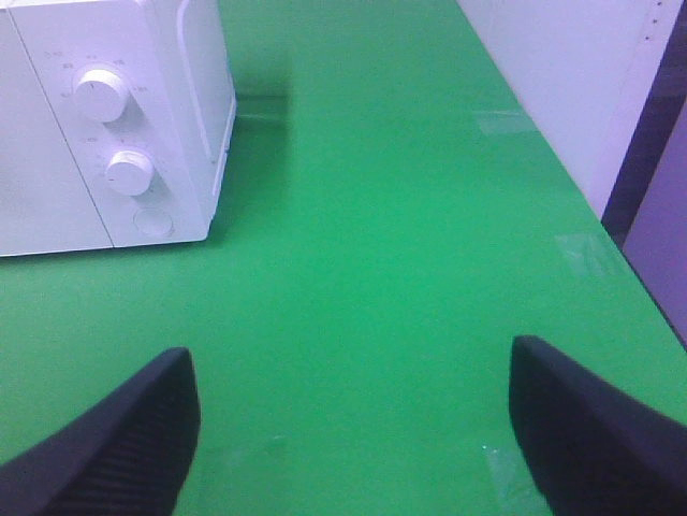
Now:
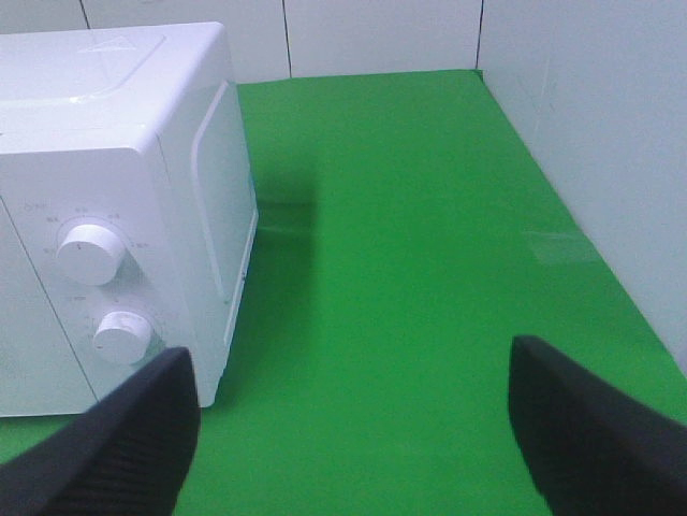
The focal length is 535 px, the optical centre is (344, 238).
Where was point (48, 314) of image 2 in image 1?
[67, 155]
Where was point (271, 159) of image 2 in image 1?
[248, 59]
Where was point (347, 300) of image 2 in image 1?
[318, 167]
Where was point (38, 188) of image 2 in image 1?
[55, 36]
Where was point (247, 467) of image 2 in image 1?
[237, 281]
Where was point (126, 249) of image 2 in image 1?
[129, 92]
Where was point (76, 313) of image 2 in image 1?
[90, 154]
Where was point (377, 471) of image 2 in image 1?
[341, 280]
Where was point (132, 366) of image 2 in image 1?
[138, 199]
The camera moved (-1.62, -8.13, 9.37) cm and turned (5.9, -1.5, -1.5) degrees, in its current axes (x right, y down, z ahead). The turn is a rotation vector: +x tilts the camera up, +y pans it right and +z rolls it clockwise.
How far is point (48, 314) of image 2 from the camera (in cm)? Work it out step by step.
Same point in image 1: (67, 155)
Lens distortion: small
Without the rotation = (67, 155) rotated by (-5.9, 1.5, 1.5) degrees = (89, 205)
Shift in y = 205 - 314 = -109 px
Pixels from centre = 205 - 238 = -33 px
Depth = (focal length × move down - pixels from centre × move ahead) / shift = (535 × (-8.13) - (-33) × 9.37) / (-109) = (-4349.55 - (-309.21)) / (-109) = -4040.34 / (-109) = 37.1 cm
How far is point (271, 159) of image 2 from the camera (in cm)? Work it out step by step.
Same point in image 1: (248, 59)
Lens distortion: small
Without the rotation = (248, 59) rotated by (-5.9, 1.5, 1.5) degrees = (269, 117)
Shift in y = 117 - 159 = -42 px
Pixels from centre = 117 - 238 = -121 px
Depth = (focal length × move down - pixels from centre × move ahead) / shift = (535 × (-8.13) - (-121) × 9.37) / (-42) = (-4349.55 - (-1133.77)) / (-42) = -3215.78 / (-42) = 76.6 cm
